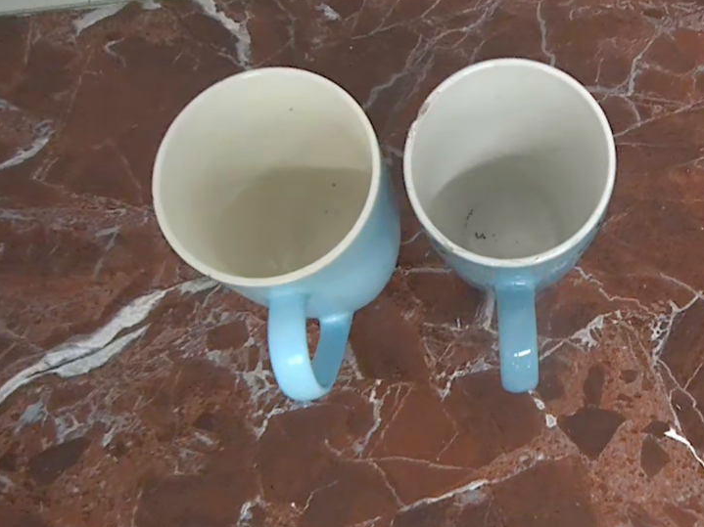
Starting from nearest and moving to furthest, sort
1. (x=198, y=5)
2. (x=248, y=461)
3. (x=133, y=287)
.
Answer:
(x=248, y=461), (x=133, y=287), (x=198, y=5)

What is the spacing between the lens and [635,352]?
0.32 m

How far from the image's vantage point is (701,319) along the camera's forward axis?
31.0 cm

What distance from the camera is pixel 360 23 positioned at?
15.80 inches

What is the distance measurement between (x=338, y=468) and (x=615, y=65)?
255 mm

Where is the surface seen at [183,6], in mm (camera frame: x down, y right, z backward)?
(-140, -90, -430)

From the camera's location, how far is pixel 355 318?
35.4cm

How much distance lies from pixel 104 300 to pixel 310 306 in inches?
5.77

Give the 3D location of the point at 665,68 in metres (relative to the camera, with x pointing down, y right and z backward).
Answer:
(-0.108, 0.180, -0.351)

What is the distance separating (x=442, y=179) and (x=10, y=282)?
233 millimetres

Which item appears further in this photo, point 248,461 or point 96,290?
point 96,290

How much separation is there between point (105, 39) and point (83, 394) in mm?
188

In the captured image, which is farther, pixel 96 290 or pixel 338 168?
pixel 96 290

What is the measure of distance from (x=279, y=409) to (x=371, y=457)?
5.1cm

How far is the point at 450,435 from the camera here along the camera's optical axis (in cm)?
32.8

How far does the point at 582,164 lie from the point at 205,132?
0.500 ft

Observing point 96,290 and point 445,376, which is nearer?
point 445,376

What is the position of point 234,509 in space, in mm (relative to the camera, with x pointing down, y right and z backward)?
(108, -50, -344)

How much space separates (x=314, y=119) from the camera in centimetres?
29.7

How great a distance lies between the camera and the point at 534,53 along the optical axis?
1.224 ft

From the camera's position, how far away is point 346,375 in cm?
34.8

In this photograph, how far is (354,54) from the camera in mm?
397

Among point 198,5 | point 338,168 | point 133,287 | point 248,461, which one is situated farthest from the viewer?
point 198,5
